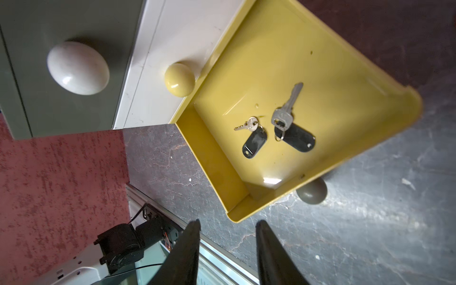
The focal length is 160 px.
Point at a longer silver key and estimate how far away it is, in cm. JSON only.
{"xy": [283, 116], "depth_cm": 19.5}
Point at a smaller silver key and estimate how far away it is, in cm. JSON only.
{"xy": [253, 124], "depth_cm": 22.5}
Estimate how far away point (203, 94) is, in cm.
27.5
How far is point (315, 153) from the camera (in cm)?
18.2
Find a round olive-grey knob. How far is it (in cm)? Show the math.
Location: (311, 195)
Endpoints: (301, 200), (326, 186)
Size in the image = √((326 − 301)² + (200 − 186)²) = 29 px
True size ≈ 2.7 cm
Distance from the camera = focal length × true size ÷ size in the image = 160 × 2.7 ÷ 29 = 14.9 cm
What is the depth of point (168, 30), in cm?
12.1
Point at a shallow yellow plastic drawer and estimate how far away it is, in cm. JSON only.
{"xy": [321, 74], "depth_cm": 16.5}
